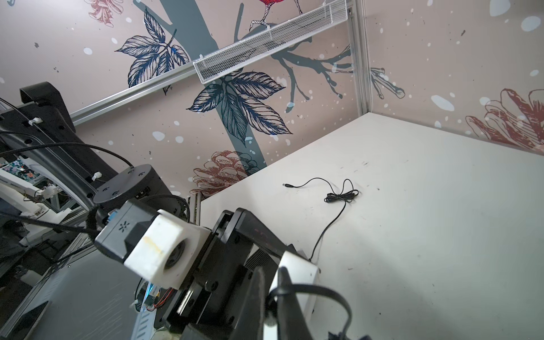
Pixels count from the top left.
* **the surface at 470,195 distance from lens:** 35 centimeters
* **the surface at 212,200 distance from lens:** 65 centimeters
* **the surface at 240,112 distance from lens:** 66 centimeters
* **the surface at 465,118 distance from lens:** 49 centimeters
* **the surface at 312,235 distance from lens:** 40 centimeters
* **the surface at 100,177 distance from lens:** 26 centimeters
